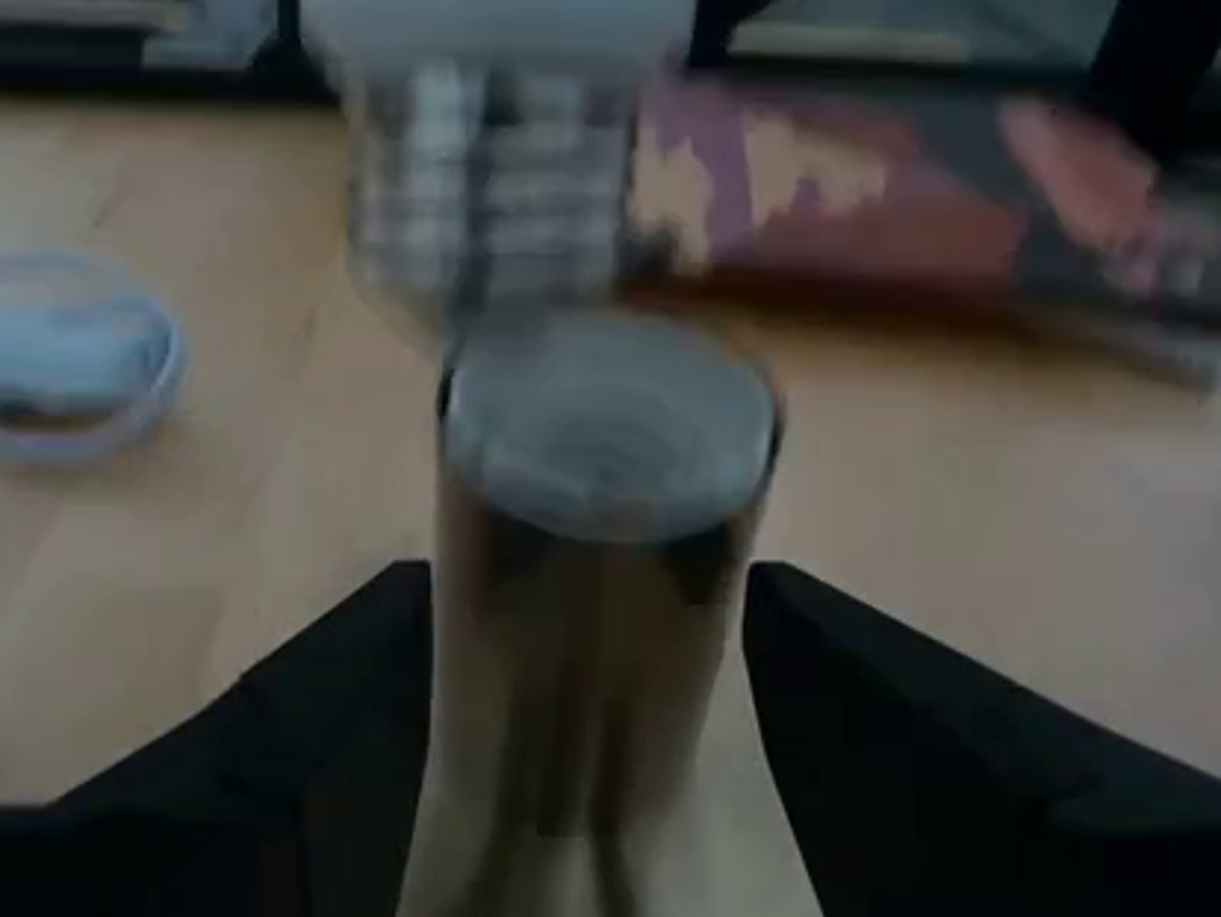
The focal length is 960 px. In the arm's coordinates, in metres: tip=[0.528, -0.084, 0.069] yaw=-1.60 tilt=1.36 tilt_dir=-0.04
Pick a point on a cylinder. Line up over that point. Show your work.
Cylinder: pixel (609, 529)
Where the gripper would land: (584, 603)
Gap right in the image ≈ 0.000 m
Gap up in the image ≈ -0.007 m (as if seen from straight overhead; perspective puts the point's pixel above the landing spot)
Image right, in the arm's axes = (cos(yaw), sin(yaw)) = (cos(-1.60), sin(-1.60)) = (-0.029, -1.000)
Image up, in the arm's axes = (-sin(yaw), cos(yaw)) = (1.000, -0.029)
Move = gap right · image right + gap up · image up = 0.000 · (-0.029, -1.000) + (-0.007) · (1.000, -0.029) = (-0.007, 0.000) m
Target = tip + move = (0.528, -0.084) + (-0.007, 0.000) = (0.521, -0.084) m
Distance to move = √((-0.007)² + 0.000²) = 0.007 m
Lined up already (within 0.02 m)? 0.007 < 0.02, so yes
